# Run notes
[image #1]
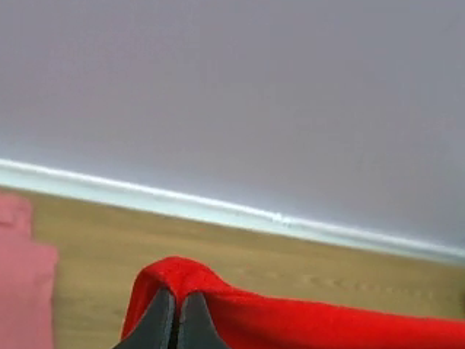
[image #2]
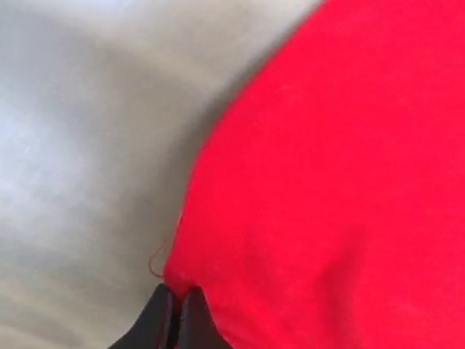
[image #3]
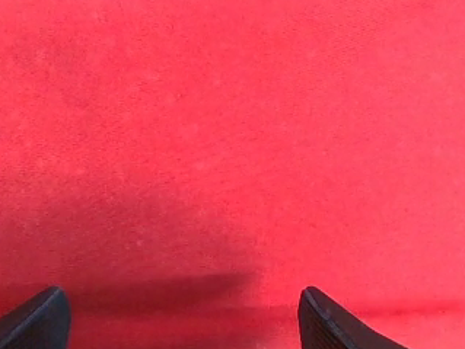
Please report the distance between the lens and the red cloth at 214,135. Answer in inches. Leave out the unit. 6.6
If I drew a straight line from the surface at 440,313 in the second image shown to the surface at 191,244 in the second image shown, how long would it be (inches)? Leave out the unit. 3.1
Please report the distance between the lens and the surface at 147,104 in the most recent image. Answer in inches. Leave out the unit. 6.3
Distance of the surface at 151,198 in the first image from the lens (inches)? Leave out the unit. 28.3
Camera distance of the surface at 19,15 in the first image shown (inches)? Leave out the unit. 20.7
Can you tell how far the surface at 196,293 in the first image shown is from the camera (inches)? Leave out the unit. 5.4
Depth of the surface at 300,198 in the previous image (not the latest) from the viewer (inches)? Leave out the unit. 6.2
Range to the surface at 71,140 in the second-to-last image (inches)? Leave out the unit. 6.0
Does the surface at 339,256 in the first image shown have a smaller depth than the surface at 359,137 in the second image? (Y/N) N
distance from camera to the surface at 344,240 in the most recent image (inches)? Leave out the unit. 7.2
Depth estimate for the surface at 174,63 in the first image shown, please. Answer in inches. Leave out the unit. 22.9
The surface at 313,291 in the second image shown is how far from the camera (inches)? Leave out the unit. 6.6
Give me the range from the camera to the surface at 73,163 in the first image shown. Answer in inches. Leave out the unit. 27.0
